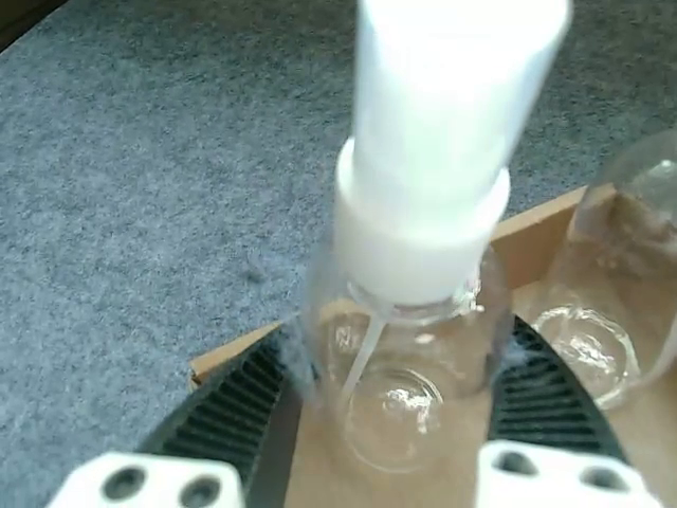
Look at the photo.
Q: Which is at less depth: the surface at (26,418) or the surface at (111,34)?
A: the surface at (26,418)
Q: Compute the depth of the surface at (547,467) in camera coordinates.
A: 7.3 cm
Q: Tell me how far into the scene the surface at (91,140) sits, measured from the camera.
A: 26.9 cm
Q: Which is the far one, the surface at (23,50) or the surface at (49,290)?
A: the surface at (23,50)
